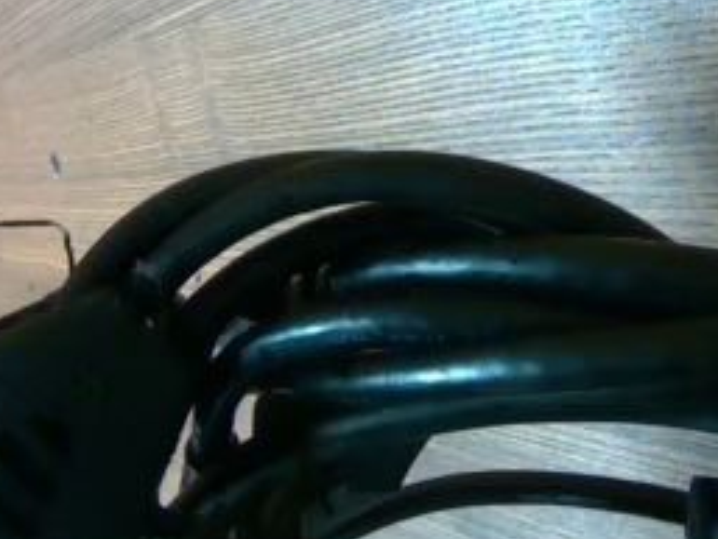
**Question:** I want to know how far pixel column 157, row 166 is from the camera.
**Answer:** 348 mm

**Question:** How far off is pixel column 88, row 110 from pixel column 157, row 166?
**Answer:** 54 mm

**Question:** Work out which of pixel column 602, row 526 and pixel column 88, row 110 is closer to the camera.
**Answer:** pixel column 602, row 526

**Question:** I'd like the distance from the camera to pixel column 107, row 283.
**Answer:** 111 mm

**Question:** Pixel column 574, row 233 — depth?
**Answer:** 98 mm

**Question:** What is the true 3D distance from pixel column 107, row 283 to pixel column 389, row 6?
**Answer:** 132 mm

